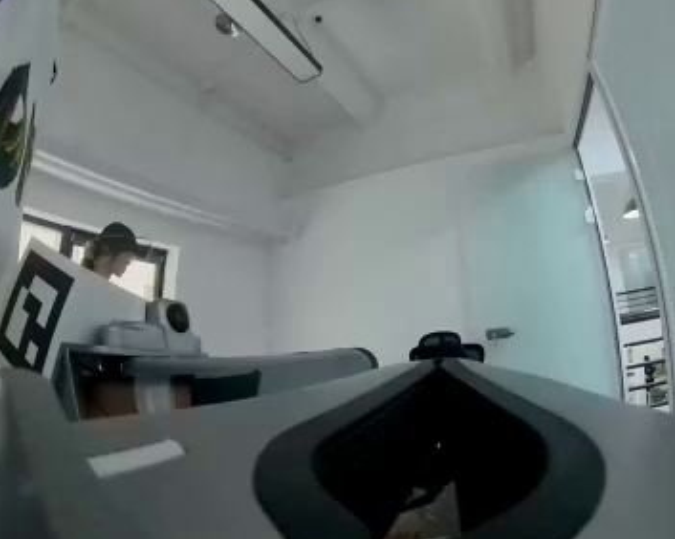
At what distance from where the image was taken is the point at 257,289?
332.0cm

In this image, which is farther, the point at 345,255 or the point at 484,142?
the point at 345,255

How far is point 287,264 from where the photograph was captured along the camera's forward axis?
3273 mm

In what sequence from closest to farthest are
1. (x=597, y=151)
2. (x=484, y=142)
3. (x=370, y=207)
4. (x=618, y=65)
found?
(x=618, y=65) → (x=597, y=151) → (x=484, y=142) → (x=370, y=207)

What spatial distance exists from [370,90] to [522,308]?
2.578 metres

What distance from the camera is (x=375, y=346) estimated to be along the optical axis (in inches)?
99.30

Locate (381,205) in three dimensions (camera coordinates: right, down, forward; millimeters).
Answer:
(388, -589, 2624)

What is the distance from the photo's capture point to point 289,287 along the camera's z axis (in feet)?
10.548

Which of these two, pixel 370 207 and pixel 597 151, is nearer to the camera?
pixel 597 151

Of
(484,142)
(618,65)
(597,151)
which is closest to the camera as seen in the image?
(618,65)

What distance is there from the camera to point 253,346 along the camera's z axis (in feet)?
10.495

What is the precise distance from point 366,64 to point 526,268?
2.368 meters

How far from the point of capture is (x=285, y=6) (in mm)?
1609

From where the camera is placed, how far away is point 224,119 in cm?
287.6

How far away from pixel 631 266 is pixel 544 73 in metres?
2.555

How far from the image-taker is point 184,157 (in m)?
2.588

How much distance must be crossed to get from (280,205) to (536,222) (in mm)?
2720

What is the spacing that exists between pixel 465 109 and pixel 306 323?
2.600 meters

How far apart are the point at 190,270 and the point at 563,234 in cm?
320.0

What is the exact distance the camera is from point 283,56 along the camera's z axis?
5.519 feet

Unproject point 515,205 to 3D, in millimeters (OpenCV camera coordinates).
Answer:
(1347, -474, 1882)

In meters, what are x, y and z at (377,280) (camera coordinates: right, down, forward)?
(0.345, 0.097, 2.575)
